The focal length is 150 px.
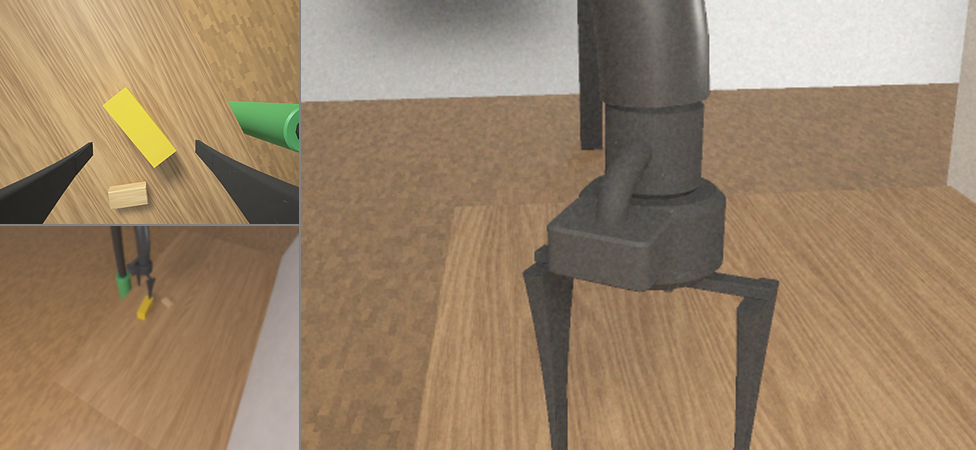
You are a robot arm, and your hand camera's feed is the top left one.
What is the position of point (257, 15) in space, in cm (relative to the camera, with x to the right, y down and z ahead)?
(63.7, -56.8, 88.7)

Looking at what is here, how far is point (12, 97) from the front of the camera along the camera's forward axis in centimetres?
25.7

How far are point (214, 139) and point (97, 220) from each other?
10.58 inches

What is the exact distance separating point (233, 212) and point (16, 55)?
19.17 inches

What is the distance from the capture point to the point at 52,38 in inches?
9.89

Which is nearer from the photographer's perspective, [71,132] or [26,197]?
[26,197]

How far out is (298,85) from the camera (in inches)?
37.03

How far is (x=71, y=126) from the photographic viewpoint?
0.266 m

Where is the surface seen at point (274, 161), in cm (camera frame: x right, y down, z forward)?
(81.4, 32.1, 98.0)

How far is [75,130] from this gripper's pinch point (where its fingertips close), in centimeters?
17.8

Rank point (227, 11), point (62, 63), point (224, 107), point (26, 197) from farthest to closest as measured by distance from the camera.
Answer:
point (227, 11) > point (224, 107) > point (62, 63) > point (26, 197)

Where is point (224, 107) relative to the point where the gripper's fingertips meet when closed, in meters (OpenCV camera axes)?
(0.142, -0.041, 0.135)

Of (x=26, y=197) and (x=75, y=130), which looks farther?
(x=75, y=130)

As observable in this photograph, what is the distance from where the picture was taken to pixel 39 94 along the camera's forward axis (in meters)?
0.258

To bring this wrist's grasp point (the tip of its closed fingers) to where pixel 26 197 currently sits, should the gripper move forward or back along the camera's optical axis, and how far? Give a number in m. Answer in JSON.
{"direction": "back", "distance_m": 0.080}

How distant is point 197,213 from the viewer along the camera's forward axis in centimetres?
29.4

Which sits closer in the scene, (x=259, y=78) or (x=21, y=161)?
(x=21, y=161)

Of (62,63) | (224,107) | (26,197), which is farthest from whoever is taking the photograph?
(224,107)

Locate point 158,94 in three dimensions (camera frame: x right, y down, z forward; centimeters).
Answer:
(1.7, -3.2, 26.9)

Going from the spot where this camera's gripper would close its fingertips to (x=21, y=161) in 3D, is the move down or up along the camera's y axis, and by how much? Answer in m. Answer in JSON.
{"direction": "down", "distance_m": 0.054}

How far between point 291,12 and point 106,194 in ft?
4.387

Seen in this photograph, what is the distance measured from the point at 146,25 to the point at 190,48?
8.4cm

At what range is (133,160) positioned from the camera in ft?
0.911

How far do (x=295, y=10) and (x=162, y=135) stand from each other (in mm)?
1254

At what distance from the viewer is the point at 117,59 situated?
0.260 metres

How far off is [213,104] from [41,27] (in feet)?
1.058

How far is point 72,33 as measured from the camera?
0.252 m
